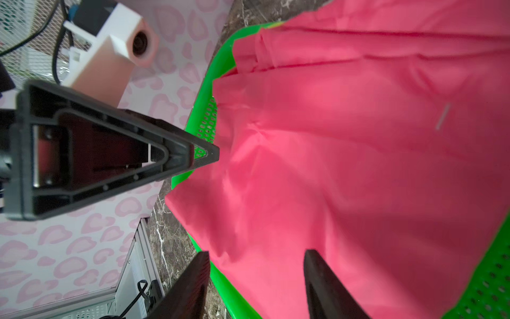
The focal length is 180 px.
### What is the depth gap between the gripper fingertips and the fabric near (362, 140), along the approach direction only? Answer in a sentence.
The along-axis distance from the fingertips to the fabric near (362, 140) works out to 7.5 cm.

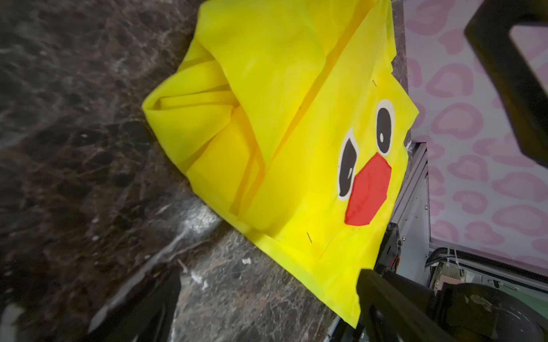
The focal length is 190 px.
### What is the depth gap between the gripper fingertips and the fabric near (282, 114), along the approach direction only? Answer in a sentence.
The along-axis distance from the fingertips to the fabric near (282, 114) works out to 3.8 cm.

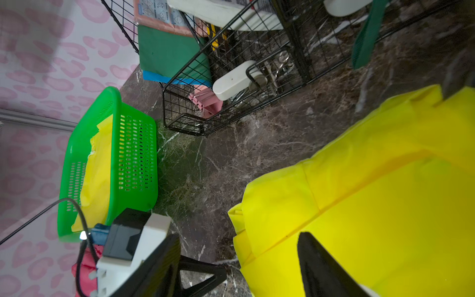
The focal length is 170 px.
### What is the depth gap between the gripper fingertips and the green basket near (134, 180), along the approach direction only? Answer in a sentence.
The along-axis distance from the fingertips to the green basket near (134, 180) works out to 18.2 cm.

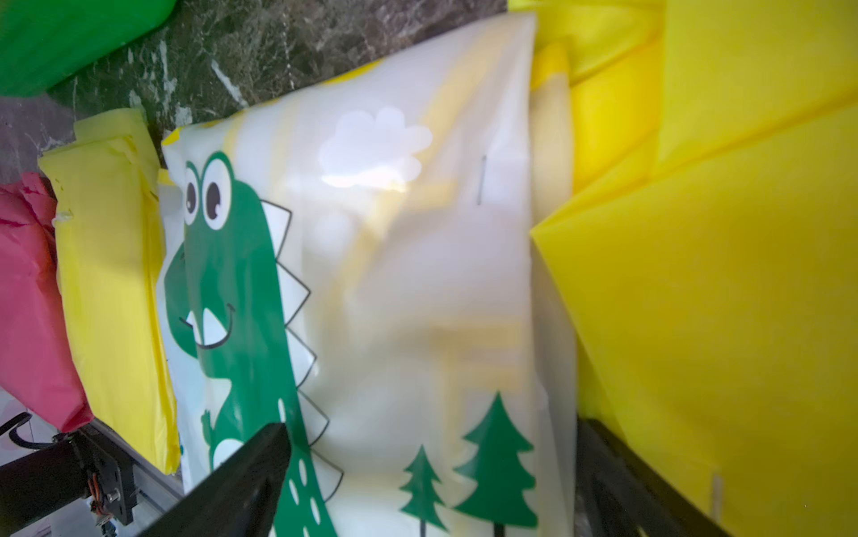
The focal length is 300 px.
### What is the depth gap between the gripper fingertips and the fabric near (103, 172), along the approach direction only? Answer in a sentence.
The along-axis distance from the fingertips to the fabric near (103, 172) works out to 15.8 cm.

